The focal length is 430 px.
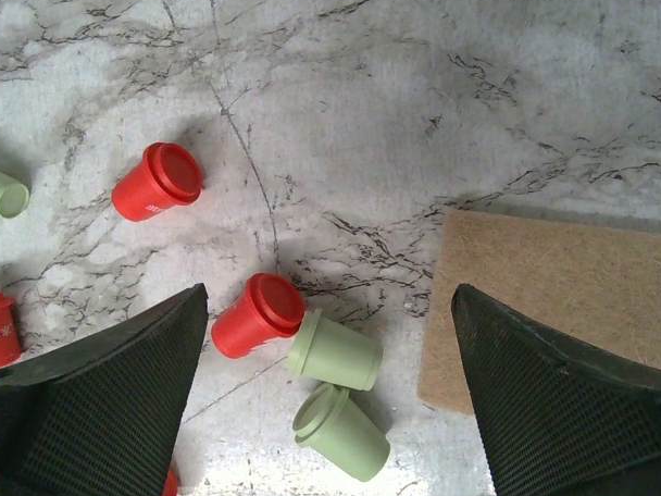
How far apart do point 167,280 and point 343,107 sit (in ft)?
0.47

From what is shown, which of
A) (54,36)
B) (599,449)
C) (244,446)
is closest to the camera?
(599,449)

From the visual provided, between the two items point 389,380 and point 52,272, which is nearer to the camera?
point 389,380

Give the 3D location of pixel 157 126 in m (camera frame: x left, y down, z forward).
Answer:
(0.103, -0.072, 0.254)

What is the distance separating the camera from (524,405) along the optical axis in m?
0.10

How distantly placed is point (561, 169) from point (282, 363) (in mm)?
176

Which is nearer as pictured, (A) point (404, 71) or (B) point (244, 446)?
(A) point (404, 71)

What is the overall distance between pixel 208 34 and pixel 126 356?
0.703 feet

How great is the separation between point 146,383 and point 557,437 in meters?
0.09

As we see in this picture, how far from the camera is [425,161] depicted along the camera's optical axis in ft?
0.72

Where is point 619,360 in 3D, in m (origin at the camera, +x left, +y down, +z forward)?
(-0.059, 0.023, 0.086)

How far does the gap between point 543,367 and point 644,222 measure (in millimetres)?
156

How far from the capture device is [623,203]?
0.20 metres

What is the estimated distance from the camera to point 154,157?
0.22 m

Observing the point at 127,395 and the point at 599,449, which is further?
the point at 127,395

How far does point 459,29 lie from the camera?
0.702 feet

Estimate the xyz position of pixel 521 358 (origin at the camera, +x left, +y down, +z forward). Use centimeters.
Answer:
(-4.3, 2.5, 9.6)

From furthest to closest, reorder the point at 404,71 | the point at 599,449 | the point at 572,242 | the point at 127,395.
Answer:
1. the point at 404,71
2. the point at 572,242
3. the point at 127,395
4. the point at 599,449

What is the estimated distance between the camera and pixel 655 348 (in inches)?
7.33

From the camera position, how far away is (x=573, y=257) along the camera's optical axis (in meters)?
0.19

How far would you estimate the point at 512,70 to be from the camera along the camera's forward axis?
0.21 metres

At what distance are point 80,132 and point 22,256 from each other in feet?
0.30

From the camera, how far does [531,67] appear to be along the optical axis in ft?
0.68
